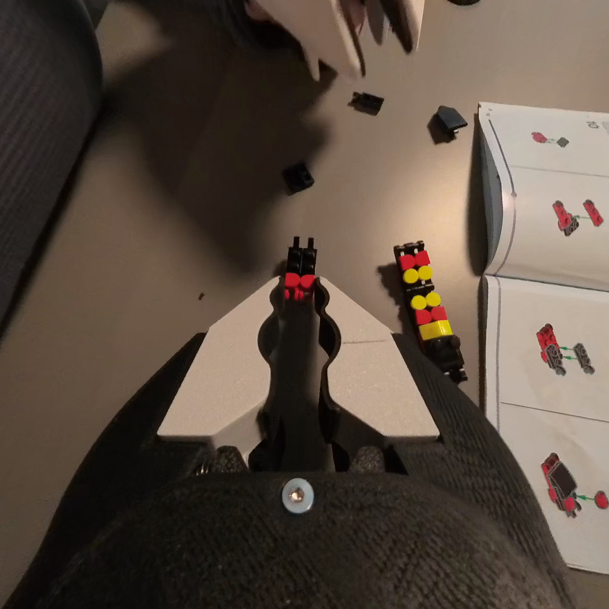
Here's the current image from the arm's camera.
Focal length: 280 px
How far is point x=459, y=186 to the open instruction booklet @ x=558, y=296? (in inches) 3.4 inches
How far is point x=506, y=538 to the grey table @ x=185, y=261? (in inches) 6.9 inches
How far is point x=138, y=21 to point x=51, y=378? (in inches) 11.2 inches
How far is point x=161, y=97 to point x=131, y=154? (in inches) 2.1 inches
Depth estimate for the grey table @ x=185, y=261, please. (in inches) 6.6 inches
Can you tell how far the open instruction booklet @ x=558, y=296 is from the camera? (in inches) 6.2 inches
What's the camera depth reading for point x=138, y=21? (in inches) 8.9 inches
